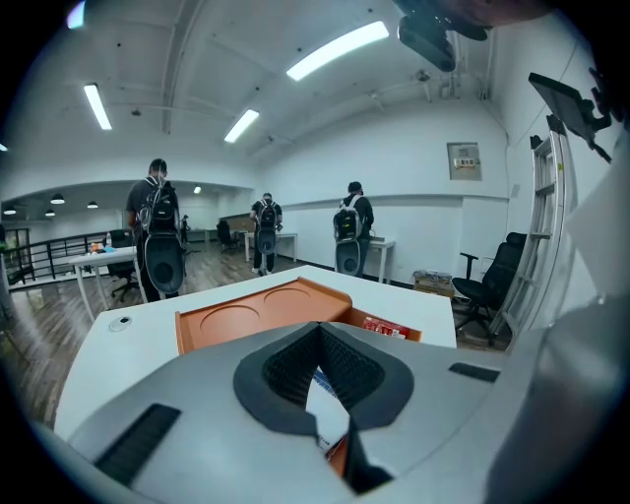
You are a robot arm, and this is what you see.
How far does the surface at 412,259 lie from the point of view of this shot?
2103 mm
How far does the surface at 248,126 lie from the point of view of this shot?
2635 mm
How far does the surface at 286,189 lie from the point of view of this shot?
3550 mm
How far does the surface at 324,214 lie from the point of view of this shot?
3022 mm
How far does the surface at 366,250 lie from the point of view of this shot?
1856 mm
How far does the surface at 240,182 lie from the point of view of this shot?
3894 mm
